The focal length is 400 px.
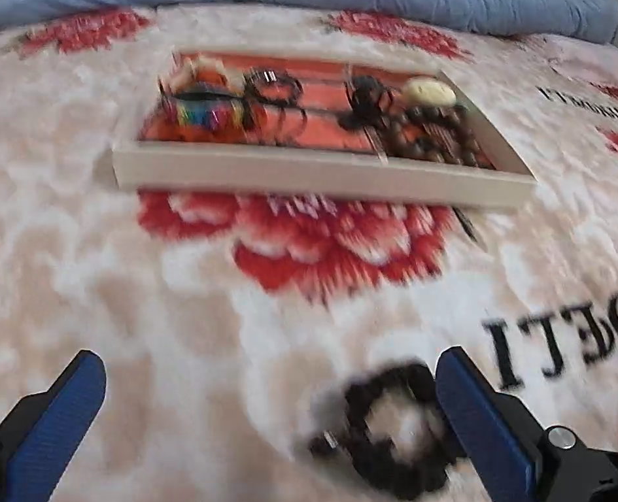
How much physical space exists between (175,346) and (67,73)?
0.422 meters

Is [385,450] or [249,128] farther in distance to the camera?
[249,128]

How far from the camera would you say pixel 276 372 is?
7.36 inches

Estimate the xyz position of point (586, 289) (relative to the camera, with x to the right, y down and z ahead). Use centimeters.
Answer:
(21.3, 3.1, 25.5)

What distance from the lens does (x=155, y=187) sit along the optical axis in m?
0.266

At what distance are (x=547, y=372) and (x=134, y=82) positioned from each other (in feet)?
1.541

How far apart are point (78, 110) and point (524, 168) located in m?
0.426

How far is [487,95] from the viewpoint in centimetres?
47.0

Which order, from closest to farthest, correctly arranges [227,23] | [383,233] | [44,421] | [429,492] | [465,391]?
[44,421] < [465,391] < [429,492] < [383,233] < [227,23]

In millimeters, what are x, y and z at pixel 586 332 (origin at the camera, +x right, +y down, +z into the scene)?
(192, 56, 226)

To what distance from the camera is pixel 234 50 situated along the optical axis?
1.364 ft

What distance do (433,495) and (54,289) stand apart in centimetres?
22.3

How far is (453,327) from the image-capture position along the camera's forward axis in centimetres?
22.1

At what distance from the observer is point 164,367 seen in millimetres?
179

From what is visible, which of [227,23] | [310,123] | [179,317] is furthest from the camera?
[227,23]

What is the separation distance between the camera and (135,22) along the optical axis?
1.965 feet

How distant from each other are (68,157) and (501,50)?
2.843 ft

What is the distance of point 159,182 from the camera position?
0.861ft

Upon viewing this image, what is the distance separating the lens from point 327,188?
0.280m

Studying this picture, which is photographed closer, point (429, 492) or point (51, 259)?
point (429, 492)

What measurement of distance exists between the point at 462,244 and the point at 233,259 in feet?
0.525

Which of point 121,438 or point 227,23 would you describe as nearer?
point 121,438

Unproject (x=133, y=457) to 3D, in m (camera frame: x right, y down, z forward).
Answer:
(-0.073, 0.090, 0.145)
